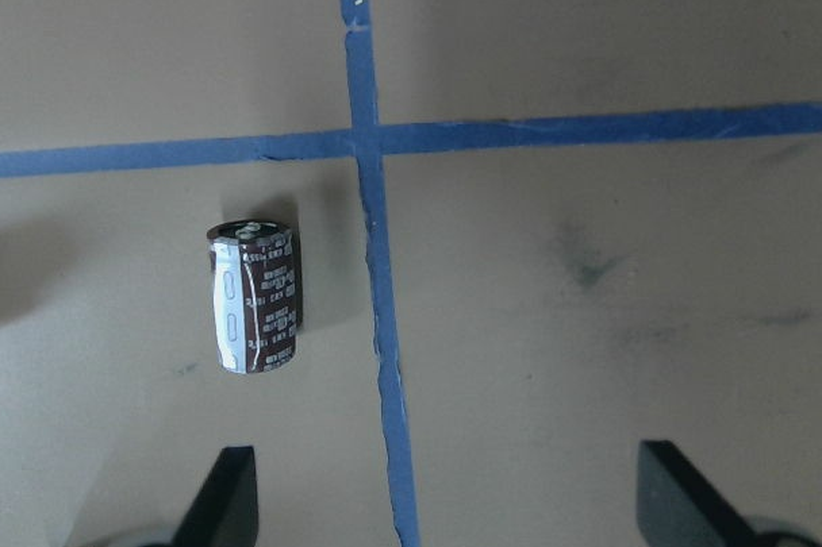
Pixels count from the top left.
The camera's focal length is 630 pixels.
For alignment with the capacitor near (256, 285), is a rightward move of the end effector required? no
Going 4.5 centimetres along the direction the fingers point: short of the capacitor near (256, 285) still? yes
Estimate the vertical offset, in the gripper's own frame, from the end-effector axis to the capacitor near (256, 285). up: 3.4 centimetres
